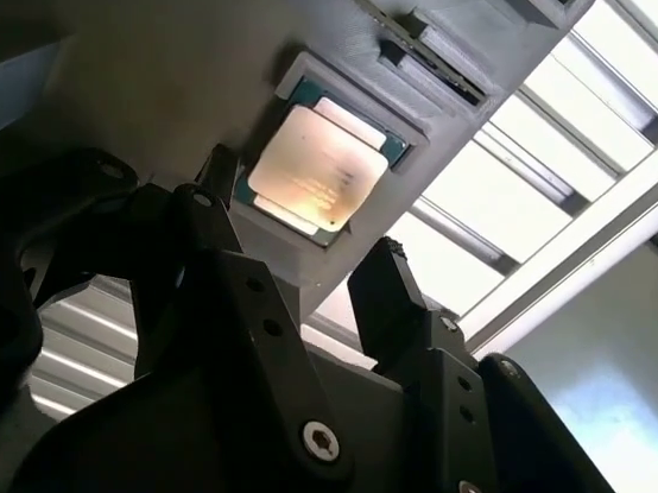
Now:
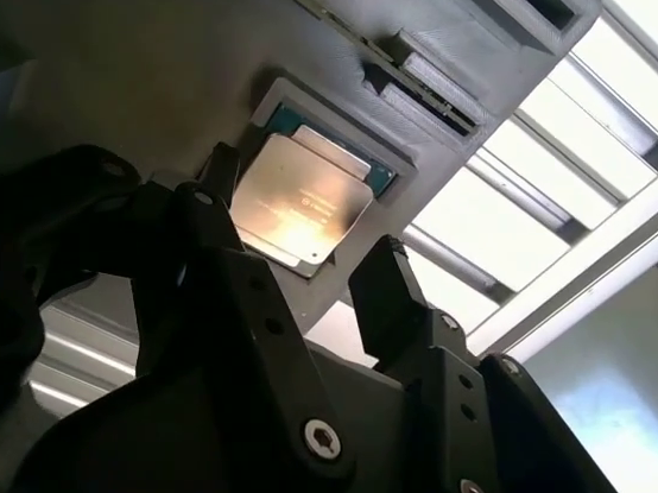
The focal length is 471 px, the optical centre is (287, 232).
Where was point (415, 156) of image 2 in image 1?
[427, 128]
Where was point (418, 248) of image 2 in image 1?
[428, 222]
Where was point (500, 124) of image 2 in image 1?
[506, 98]
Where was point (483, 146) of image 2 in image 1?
[491, 120]
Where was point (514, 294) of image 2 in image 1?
[519, 265]
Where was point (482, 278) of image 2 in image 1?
[488, 251]
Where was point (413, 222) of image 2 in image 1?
[424, 194]
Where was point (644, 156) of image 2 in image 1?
[642, 130]
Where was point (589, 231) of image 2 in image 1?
[590, 203]
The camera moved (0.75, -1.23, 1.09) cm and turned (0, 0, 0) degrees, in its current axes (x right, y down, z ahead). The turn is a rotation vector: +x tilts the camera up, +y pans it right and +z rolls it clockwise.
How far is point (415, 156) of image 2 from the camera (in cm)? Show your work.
In image 1: (427, 128)
Lens distortion: small
With the camera's turn undone = (427, 128) rotated by (0, 0, 0) degrees = (427, 128)
Disparity in y = 128 - 156 = -28 px
Pixels from centre = 128 - 232 = -104 px
Depth = (focal length · move down - pixels from centre · move ahead) / disparity = (471 · (-1.23) - (-104) · 1.09) / (-28) = (-579.33 - (-113.36)) / (-28) = -465.97 / (-28) = 16.6 cm
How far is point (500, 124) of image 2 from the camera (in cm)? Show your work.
In image 1: (506, 98)
Lens distortion: small
With the camera's turn undone = (506, 98) rotated by (0, 0, 0) degrees = (506, 98)
Disparity in y = 98 - 124 = -26 px
Pixels from centre = 98 - 232 = -134 px
Depth = (focal length · move down - pixels from centre · move ahead) / disparity = (471 · (-1.23) - (-134) · 1.09) / (-26) = (-579.33 - (-146.06)) / (-26) = -433.27 / (-26) = 16.7 cm
